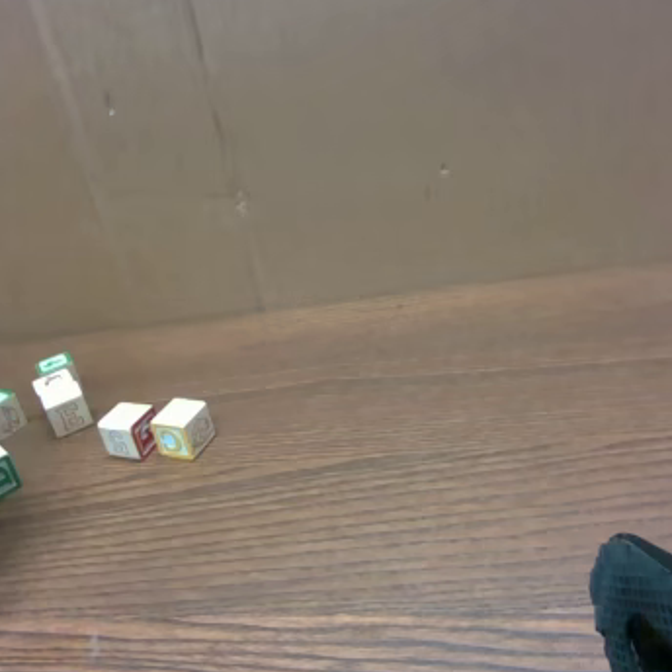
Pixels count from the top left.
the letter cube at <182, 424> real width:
4.2 cm
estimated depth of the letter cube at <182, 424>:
43.2 cm
